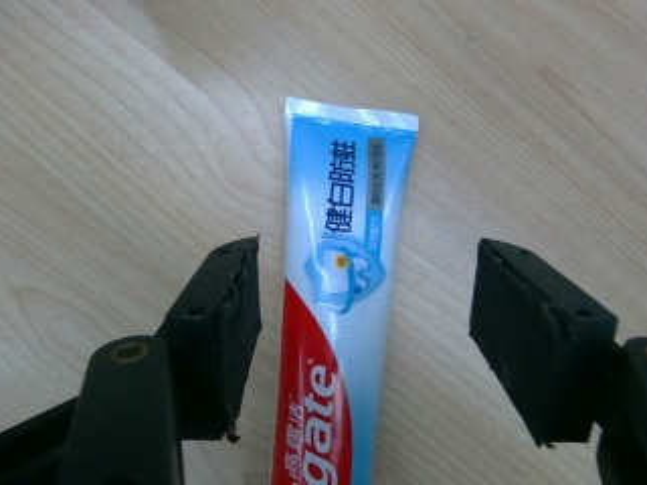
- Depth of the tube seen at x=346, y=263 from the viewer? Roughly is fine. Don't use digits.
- Seventeen centimetres
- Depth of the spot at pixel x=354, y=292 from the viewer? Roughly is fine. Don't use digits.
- Seventeen centimetres
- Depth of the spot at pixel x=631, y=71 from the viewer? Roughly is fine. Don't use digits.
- Twenty centimetres
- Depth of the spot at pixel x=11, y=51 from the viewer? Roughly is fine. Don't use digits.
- Twenty centimetres
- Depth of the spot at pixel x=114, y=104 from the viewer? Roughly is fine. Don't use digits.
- Nineteen centimetres
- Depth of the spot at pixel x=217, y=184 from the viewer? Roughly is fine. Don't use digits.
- Nineteen centimetres
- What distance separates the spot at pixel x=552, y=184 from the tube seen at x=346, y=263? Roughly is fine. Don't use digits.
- Eleven centimetres
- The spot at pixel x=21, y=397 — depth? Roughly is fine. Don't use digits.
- Eighteen centimetres
